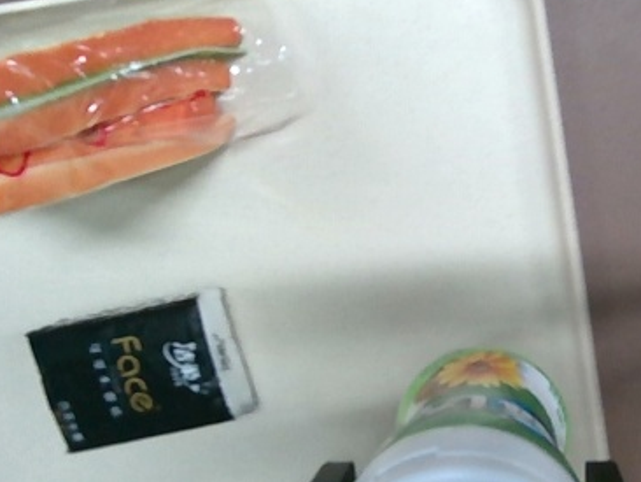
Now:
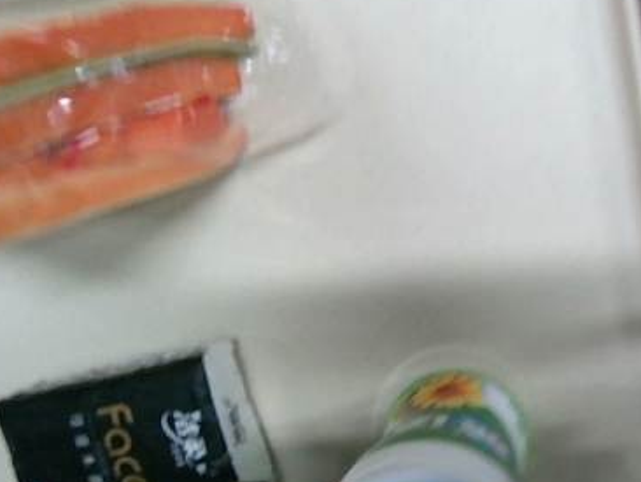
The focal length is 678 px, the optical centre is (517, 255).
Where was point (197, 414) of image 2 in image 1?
[192, 345]
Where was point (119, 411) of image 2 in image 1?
[130, 341]
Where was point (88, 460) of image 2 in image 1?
[104, 380]
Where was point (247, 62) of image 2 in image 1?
[236, 64]
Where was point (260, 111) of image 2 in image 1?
[245, 103]
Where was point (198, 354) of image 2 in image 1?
[193, 298]
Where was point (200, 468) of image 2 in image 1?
[194, 388]
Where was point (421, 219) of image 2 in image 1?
[375, 194]
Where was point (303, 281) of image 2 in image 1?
[279, 242]
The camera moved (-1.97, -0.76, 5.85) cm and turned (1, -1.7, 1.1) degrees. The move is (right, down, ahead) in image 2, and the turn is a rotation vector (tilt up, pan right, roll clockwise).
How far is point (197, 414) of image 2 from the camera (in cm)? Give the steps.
Same point in image 1: (192, 345)
Lens distortion: small
Without the rotation = (192, 345) rotated by (-1, 1.7, -1.1) degrees = (217, 362)
Shift in y = 362 - 414 = -52 px
Pixels from centre = 362 - 255 = 107 px
Depth = (focal length × move down - pixels from centre × move ahead) / shift = (678 × (-0.76) - 107 × 5.85) / (-52) = (-515.28 - 625.95) / (-52) = -1141.23 / (-52) = 21.9 cm
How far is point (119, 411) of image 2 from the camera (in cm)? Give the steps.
Same point in image 1: (130, 341)
Lens distortion: small
Without the rotation = (130, 341) rotated by (-1, 1.7, -1.1) degrees = (157, 359)
Shift in y = 359 - 411 = -52 px
Pixels from centre = 359 - 255 = 104 px
Depth = (focal length × move down - pixels from centre × move ahead) / shift = (678 × (-0.76) - 104 × 5.85) / (-52) = (-515.28 - 608.4) / (-52) = -1123.68 / (-52) = 21.6 cm
